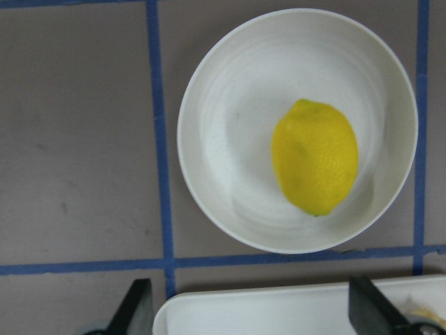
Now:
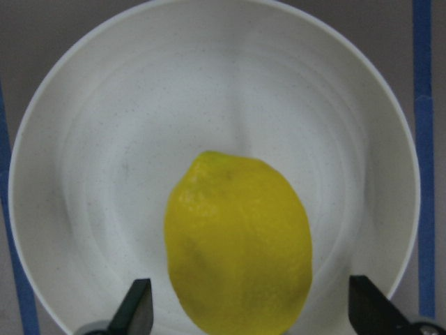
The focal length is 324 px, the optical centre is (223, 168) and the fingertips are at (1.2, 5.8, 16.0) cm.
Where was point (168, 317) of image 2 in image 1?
[257, 212]
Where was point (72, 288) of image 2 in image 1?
[203, 188]
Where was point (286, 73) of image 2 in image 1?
[340, 57]
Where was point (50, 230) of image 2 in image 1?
[192, 151]
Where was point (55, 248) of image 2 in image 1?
[194, 162]
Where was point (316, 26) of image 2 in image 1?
[362, 30]
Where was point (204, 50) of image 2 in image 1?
[291, 42]
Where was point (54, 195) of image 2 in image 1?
[195, 130]
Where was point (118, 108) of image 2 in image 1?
[235, 76]
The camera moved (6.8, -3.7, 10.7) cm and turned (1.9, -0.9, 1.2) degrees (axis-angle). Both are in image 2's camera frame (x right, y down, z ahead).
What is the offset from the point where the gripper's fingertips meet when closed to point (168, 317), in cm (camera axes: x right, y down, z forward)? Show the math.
Same point in image 1: (257, 212)
Lens distortion: small
With the camera's turn undone = (257, 212) rotated by (-1.9, 0.9, -1.2) degrees = (263, 222)
Shift in x = 263 - 168 = 95 px
Pixels from centre = 263 - 223 = 40 px
Depth = (focal length · move right - pixels from centre · move ahead) / shift = (324 · 6.8 - 40 · 10.7) / 95 = (2203.2 - 428) / 95 = 1775.2 / 95 = 18.7 cm
Right of the camera = (x - centre x) · depth / focal length = (168 - 223) · 18.7 / 324 = -3.2 cm
Down from the camera = (y - centre y) · depth / focal length = (317 - 168) · 18.7 / 324 = 8.6 cm
From the fingertips = (right, down, depth) - fingertips = (-3.2, 8.6, 18.7) - (1.2, 5.8, 16.0) = (-4.4, 2.8, 2.7) cm
Between the fingers? no
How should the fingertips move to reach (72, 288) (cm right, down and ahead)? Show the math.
Same point in image 1: (203, 188)
Lens distortion: small
With the camera's turn undone = (203, 188) rotated by (-1.9, 0.9, -1.2) degrees = (209, 199)
Shift in x = 209 - 72 = 137 px
Pixels from centre = 209 - 223 = -14 px
Depth = (focal length · move right - pixels from centre · move ahead) / shift = (324 · 6.8 - (-14) · 10.7) / 137 = (2203.2 - (-149.8)) / 137 = 2353 / 137 = 17.2 cm
Right of the camera = (x - centre x) · depth / focal length = (72 - 223) · 17.2 / 324 = -8.0 cm
Down from the camera = (y - centre y) · depth / focal length = (288 - 168) · 17.2 / 324 = 6.4 cm
From the fingertips = (right, down, depth) - fingertips = (-8.0, 6.4, 17.2) - (1.2, 5.8, 16.0) = (-9.2, 0.6, 1.2) cm
Between the fingers? no
